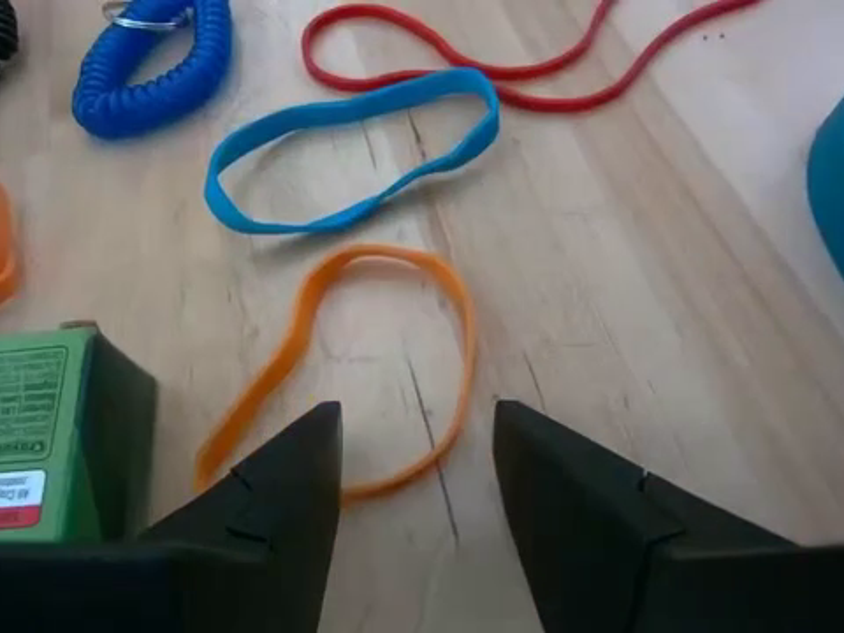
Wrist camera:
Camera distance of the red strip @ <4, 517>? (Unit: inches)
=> approximately 3.2 inches
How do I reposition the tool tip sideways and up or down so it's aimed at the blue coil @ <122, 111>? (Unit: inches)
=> left 3.0 inches, up 2.2 inches
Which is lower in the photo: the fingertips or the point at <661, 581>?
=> the point at <661, 581>
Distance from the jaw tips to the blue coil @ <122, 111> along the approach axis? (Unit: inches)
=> approximately 2.4 inches
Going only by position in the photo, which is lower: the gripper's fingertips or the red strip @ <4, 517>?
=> the red strip @ <4, 517>
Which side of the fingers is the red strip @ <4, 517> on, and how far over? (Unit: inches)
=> left 2.5 inches
